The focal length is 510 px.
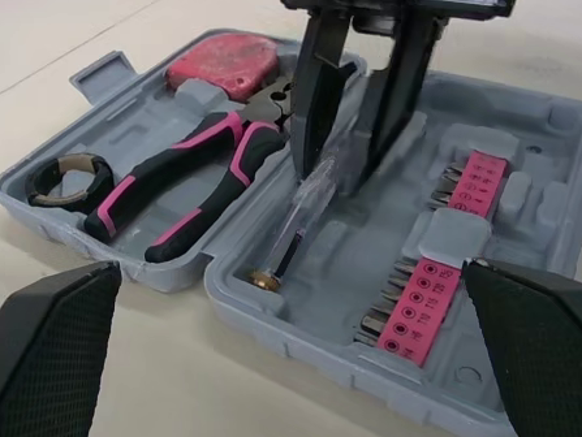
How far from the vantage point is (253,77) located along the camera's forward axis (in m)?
0.30

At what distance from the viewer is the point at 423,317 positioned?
0.18 m

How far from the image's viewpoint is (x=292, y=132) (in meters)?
0.23

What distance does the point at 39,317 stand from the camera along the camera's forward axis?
0.07 metres

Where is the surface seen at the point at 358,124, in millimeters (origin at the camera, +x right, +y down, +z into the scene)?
(28, -39, 221)

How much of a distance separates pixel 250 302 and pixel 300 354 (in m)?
0.03

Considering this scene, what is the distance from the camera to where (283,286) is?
0.672 feet

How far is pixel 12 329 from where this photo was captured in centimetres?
6.5

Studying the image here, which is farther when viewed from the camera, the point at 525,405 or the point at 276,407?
the point at 276,407

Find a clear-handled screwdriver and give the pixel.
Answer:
(297, 224)

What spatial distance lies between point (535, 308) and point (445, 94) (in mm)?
225

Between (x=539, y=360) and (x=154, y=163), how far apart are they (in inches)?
7.67

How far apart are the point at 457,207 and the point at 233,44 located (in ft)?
0.59

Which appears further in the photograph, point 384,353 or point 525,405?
point 384,353

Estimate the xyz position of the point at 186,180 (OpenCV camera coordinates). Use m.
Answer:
(-0.051, -0.019, 0.251)

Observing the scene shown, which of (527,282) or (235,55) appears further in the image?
(235,55)

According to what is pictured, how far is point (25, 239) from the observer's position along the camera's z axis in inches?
9.85

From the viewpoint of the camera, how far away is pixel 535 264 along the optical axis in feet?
0.68
